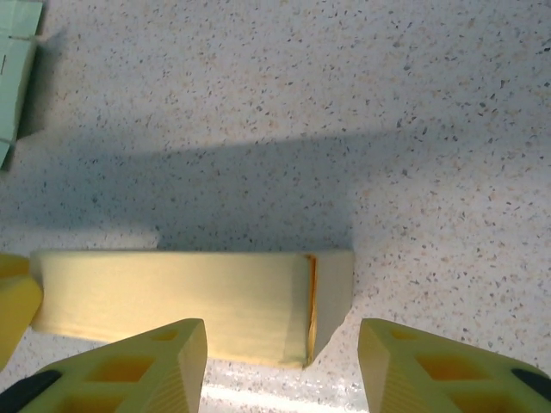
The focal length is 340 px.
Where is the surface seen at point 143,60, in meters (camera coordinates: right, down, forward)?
(-0.114, -0.127, 0.285)

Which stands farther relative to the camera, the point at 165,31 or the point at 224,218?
the point at 165,31

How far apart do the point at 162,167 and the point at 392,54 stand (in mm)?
189

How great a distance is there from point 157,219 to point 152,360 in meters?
0.22

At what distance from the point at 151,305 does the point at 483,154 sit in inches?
7.83

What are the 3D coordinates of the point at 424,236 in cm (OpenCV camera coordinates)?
(9.1, 1.6, 20.6)

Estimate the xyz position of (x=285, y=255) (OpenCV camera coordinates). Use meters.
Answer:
(0.003, 0.017, 0.127)

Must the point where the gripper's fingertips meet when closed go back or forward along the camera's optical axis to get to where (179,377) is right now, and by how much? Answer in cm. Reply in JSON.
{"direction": "back", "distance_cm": 2.2}

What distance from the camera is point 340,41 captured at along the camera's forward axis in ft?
0.75

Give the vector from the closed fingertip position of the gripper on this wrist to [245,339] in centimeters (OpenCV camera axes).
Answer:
(-1.3, 1.5, 3.6)

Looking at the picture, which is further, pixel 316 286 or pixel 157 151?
pixel 157 151

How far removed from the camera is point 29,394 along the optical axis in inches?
2.23

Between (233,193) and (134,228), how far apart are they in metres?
0.09

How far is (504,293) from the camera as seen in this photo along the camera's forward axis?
0.19m

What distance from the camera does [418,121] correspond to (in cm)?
21.1

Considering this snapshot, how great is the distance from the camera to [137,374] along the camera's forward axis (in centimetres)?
7.2

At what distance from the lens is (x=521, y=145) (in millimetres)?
192

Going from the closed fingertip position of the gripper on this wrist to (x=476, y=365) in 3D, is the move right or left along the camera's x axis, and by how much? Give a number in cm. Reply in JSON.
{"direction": "right", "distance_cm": 3.7}

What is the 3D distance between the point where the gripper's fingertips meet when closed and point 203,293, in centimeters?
5.5

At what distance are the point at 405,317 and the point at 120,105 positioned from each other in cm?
27.9

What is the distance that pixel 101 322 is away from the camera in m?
0.15

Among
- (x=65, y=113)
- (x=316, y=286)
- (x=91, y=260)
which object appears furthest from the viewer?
(x=65, y=113)

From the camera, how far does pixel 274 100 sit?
0.24 metres

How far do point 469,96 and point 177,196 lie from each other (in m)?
0.21

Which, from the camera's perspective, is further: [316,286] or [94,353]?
[316,286]

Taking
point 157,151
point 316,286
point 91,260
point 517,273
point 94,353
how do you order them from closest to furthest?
point 94,353 < point 316,286 < point 91,260 < point 517,273 < point 157,151

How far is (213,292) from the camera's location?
0.14 m
